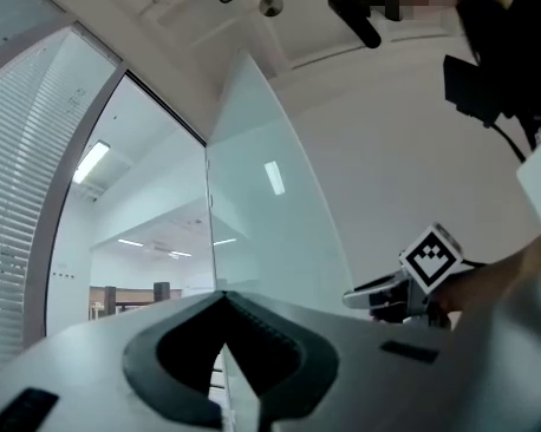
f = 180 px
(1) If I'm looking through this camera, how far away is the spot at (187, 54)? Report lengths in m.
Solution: 1.55 meters
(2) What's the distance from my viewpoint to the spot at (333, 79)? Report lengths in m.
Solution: 1.75 meters
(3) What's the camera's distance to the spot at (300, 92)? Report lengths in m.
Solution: 1.81 meters
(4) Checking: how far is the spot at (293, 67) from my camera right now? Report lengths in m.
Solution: 1.99 meters
